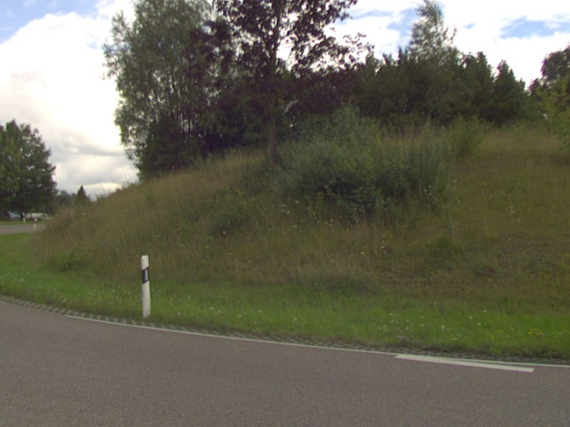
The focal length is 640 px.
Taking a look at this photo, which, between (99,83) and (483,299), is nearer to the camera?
(483,299)

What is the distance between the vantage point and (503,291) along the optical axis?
41.5ft

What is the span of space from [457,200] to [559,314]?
4.72 meters

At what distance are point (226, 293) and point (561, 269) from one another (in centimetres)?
671

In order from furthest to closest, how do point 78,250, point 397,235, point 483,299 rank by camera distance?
point 78,250, point 397,235, point 483,299

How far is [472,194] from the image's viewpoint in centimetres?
1632

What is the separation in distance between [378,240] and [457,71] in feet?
53.5

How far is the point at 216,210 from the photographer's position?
18.5 m

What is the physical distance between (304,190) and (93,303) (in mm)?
6958

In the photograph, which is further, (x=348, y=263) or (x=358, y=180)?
(x=358, y=180)

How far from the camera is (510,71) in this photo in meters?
29.8

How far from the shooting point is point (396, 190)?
15873mm

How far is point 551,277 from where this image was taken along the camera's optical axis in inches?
513

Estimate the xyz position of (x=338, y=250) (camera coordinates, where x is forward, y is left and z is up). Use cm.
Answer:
(1457, -115, -79)

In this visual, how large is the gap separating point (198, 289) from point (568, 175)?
385 inches

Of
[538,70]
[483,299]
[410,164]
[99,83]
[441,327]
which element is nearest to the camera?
[441,327]

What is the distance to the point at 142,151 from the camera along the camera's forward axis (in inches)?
1154

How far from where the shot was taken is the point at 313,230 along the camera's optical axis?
51.7 ft

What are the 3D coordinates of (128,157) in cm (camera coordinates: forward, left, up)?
(2957, 740, 258)

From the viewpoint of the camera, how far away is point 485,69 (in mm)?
28976

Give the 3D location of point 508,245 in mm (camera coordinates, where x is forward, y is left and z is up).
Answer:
(14173, -4665, -655)

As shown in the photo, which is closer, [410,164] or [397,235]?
[397,235]

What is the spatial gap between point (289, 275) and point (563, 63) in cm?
3818
